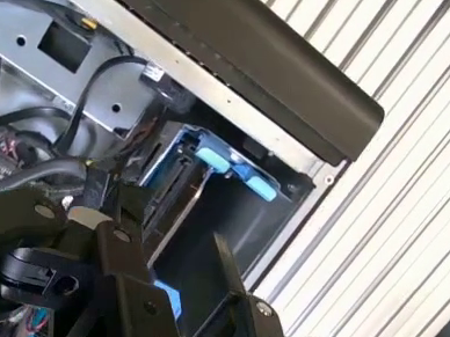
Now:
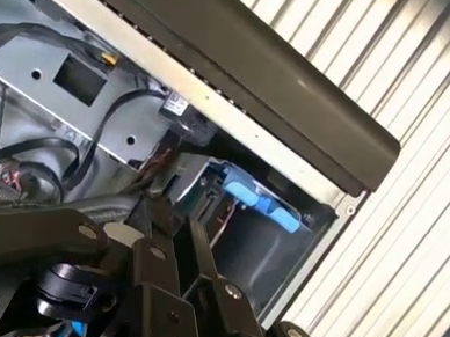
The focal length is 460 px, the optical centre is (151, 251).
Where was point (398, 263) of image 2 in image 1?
[406, 241]
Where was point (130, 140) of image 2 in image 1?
[115, 108]
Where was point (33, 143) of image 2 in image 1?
[27, 111]
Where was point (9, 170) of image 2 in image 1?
[6, 139]
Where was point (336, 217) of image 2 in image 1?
[314, 186]
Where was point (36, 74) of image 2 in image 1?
[21, 41]
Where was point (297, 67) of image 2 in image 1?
[273, 30]
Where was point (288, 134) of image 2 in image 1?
[262, 100]
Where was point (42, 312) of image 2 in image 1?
moved
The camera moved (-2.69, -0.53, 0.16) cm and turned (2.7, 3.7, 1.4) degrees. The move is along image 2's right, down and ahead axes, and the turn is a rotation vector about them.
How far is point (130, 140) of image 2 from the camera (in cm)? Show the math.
In image 1: (115, 108)
Lens distortion: small
With the camera's turn undone = (115, 108) rotated by (-2.7, -3.7, -1.4) degrees = (82, 132)
Shift in x = 82 − 130 = -48 px
Pixels from centre = 82 − 151 = -69 px
Depth = (focal length × move right − pixels from centre × move ahead) ÷ shift = (460 × (-2.69) − (-69) × 0.16) ÷ (-48) = (-1237.4 − (-11.04)) ÷ (-48) = -1226.36 ÷ (-48) = 25.5 cm
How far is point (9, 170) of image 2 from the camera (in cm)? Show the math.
In image 1: (6, 139)
Lens distortion: small
With the camera's turn undone = (6, 139) rotated by (-2.7, -3.7, -1.4) degrees = (-28, 163)
Shift in x = -28 − 9 = -37 px
Pixels from centre = -28 − 151 = -179 px
Depth = (focal length × move right − pixels from centre × move ahead) ÷ shift = (460 × (-2.69) − (-179) × 0.16) ÷ (-37) = (-1237.4 − (-28.64)) ÷ (-37) = -1208.76 ÷ (-37) = 32.7 cm
